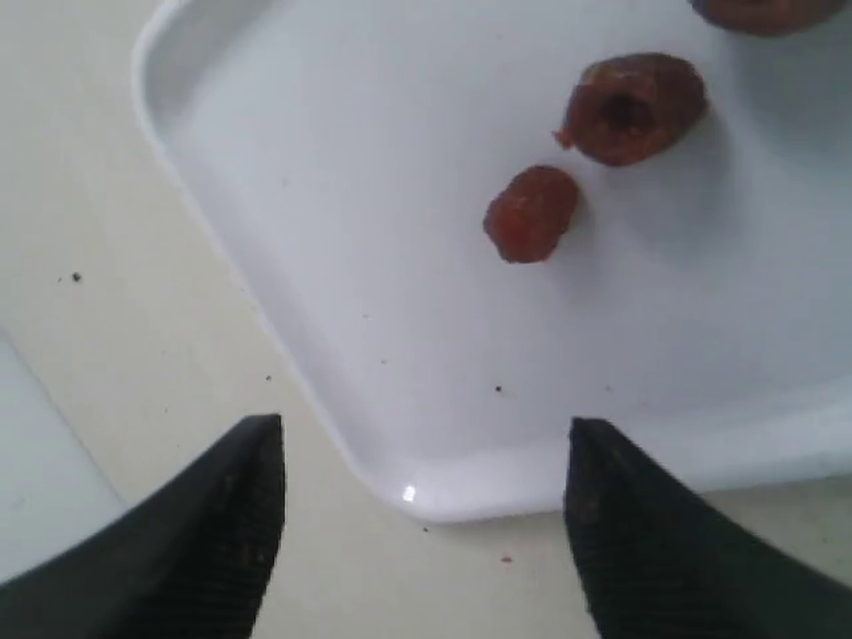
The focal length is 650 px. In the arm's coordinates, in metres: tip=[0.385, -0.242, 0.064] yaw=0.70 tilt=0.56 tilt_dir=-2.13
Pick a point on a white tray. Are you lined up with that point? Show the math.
White tray: pixel (341, 136)
Going straight down, the gripper lands at: (575, 287)
Offset right in the image ≈ -0.076 m
Offset up in the image ≈ 0.030 m
Image right, in the arm's axes = (cos(yaw), sin(yaw)) = (cos(0.70), sin(0.70)) = (0.765, 0.644)
Image up, in the arm's axes = (-sin(yaw), cos(yaw)) = (-0.644, 0.765)
Move = offset right × image right + offset up × image up = -0.076 × (0.765, 0.644) + 0.030 × (-0.644, 0.765) = (-0.077, -0.026) m
New position = tip + move = (0.385, -0.242) + (-0.077, -0.026) = (0.308, -0.268) m
Distance to move = √((-0.077)² + (-0.026)²) = 0.081 m
Lined up (within 0.02 m)? 0.081 ≥ 0.02, so no
